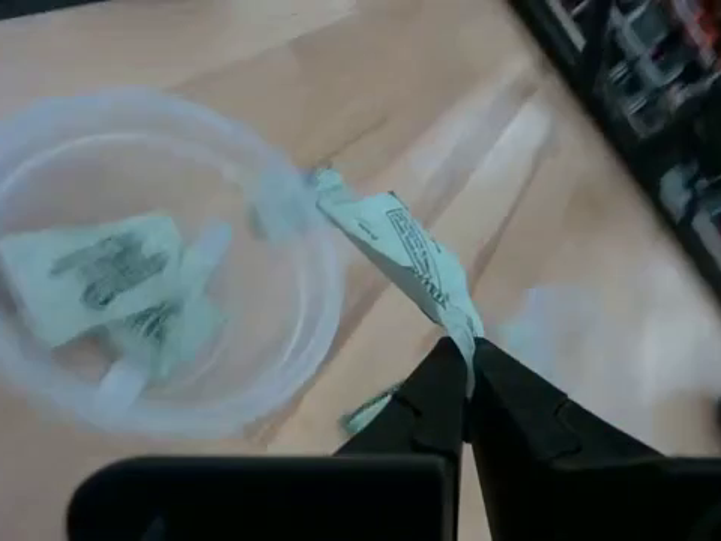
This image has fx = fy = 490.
The estimated length of the pale Stevia packet at (x=92, y=272) is 6 centimetres.
The breadth of the pale Stevia packet at (x=92, y=272) is about 3 centimetres.
The camera's distance to the pale Stevia packet at (x=92, y=272) comes out to 16 centimetres.
